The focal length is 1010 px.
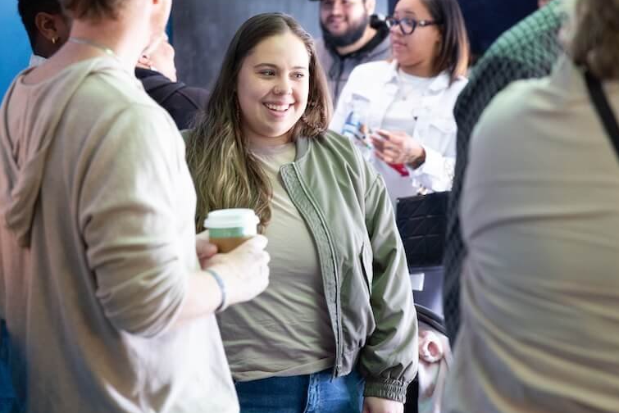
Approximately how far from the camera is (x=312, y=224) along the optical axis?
2154 mm

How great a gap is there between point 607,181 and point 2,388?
130 centimetres

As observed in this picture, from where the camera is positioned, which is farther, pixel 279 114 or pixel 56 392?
pixel 279 114

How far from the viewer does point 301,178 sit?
2.20 m

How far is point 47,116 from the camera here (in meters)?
1.31

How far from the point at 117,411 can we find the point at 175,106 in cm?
172

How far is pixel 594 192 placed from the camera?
1.14 m

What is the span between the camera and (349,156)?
7.47 ft

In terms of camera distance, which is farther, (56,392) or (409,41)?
(409,41)

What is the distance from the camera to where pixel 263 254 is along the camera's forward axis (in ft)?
4.89

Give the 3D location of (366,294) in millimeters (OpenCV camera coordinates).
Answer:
(123, 191, 2191)

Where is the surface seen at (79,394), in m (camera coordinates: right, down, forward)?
(-0.31, 0.25, 1.35)

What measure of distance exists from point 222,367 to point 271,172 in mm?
840

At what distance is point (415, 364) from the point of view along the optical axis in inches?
89.6

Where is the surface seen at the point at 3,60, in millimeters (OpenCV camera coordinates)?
(-1609, -770, 5266)

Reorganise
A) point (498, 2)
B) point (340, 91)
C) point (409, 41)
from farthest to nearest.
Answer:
point (498, 2), point (340, 91), point (409, 41)

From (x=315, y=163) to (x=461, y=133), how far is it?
2.06 ft

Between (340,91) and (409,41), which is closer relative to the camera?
(409,41)

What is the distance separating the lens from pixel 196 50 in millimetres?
6430

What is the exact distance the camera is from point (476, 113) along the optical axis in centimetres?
164

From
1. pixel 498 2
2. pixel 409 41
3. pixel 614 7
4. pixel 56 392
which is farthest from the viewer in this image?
pixel 498 2

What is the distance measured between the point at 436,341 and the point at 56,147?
1.61m

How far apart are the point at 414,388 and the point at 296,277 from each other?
0.73 m
